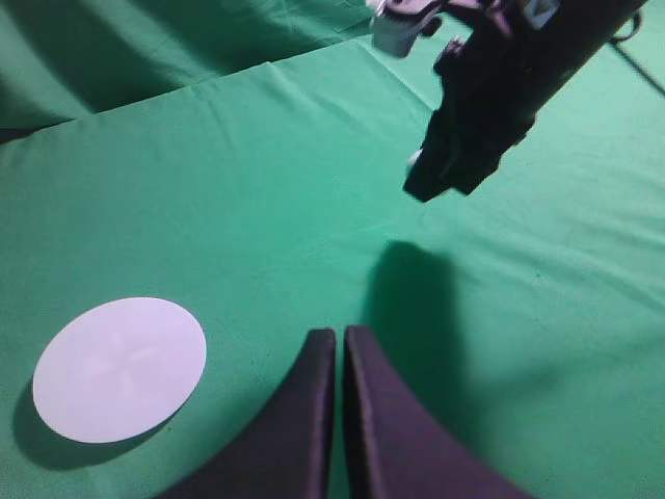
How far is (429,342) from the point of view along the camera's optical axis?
0.312 metres

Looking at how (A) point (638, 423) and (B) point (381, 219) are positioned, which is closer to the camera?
(A) point (638, 423)

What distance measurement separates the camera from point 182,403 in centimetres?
29.8

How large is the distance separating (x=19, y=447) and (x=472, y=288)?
284 millimetres

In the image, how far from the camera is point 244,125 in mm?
475

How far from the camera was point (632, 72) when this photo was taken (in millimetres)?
488

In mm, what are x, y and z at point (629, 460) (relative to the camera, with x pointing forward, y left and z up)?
(255, -146, -111)

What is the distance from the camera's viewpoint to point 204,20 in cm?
49.6

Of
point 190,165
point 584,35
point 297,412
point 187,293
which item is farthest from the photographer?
point 190,165

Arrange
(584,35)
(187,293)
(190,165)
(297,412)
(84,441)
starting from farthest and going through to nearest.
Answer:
(190,165)
(187,293)
(84,441)
(584,35)
(297,412)

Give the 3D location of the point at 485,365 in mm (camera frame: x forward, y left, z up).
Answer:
(298, -88, -76)

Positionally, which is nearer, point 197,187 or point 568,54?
point 568,54

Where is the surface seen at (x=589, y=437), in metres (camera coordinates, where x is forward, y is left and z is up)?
(0.265, -0.131, -0.104)

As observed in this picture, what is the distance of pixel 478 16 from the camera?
0.812ft

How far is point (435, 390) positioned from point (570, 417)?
0.231ft

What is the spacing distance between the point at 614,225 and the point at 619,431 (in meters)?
0.156

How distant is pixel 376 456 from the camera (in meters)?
0.069

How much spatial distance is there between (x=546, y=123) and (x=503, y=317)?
211mm

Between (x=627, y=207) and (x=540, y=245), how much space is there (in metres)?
0.077

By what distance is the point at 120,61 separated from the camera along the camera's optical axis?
48.9 centimetres

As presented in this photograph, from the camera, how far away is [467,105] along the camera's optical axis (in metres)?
0.273

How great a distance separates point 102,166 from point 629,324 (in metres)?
0.422

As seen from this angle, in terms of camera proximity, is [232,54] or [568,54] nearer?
[568,54]
